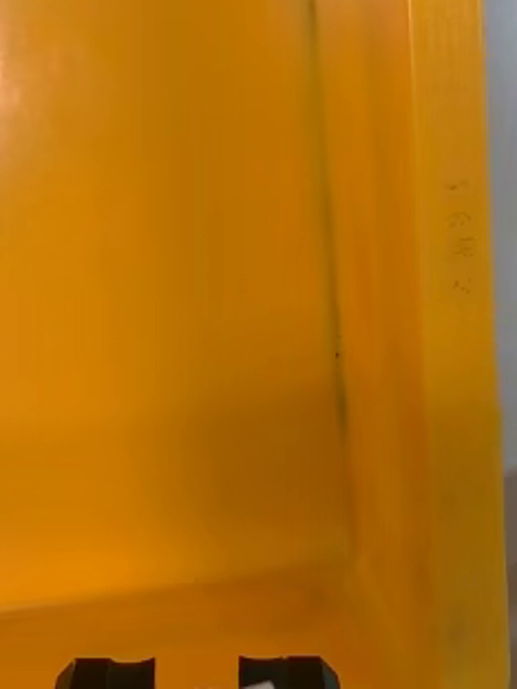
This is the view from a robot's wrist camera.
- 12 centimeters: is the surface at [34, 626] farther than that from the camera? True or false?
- true
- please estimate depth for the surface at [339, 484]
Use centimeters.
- The camera is 26.3 centimeters from the surface at [339, 484].
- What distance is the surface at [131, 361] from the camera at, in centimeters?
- It's about 24.3 centimeters away.
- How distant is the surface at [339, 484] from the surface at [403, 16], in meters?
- Somewhere around 0.144 meters.
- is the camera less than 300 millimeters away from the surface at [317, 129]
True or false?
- true
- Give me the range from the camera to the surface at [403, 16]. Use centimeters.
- The camera is 16.3 centimeters from the surface at [403, 16].
